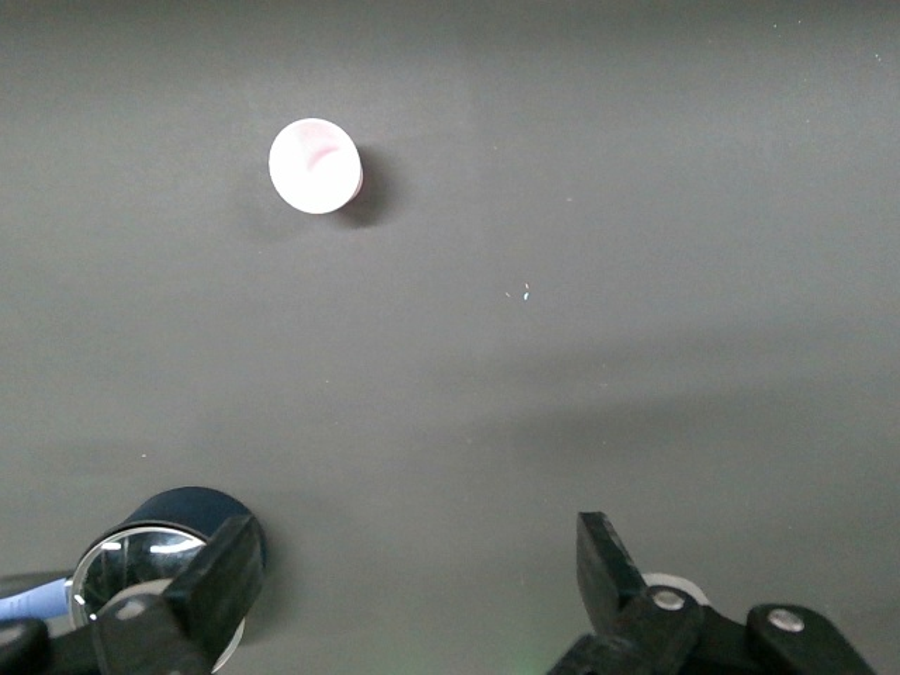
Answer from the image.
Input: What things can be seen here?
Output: A small white round object, a dark rounded object with a shiny, clear-looking round face, a light blue piece beside it, and two black gripper fingers are in view on a grey surface.
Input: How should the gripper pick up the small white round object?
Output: Open the fingers around it, lower them on opposite sides, and close gently so it isn't crushed or tipped over.
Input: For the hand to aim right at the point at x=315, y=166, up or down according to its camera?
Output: Up in the wrist-cam view.
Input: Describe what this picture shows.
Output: Seen from above, a grey surface holds a small white round object towards the upper left, while black gripper fingers reach in from the bottom, the left one overlapping a dark object with a shiny round face.
